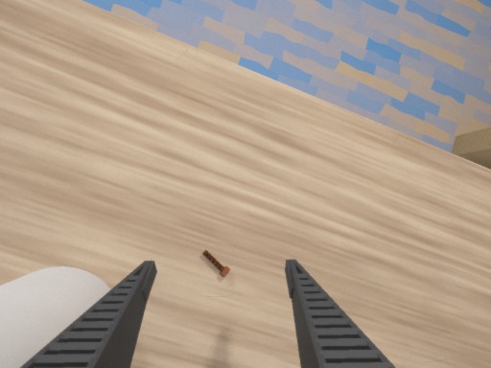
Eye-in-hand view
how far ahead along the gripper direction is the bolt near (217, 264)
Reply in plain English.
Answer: Around 3.5 cm forward.
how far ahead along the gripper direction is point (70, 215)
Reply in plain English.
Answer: Around 4.8 cm forward.
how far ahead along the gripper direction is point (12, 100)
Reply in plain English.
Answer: Around 8.8 cm forward.
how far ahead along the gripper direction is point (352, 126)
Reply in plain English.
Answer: Around 10.7 cm forward.
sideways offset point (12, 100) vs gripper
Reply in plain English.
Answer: Something like 13.6 cm left.
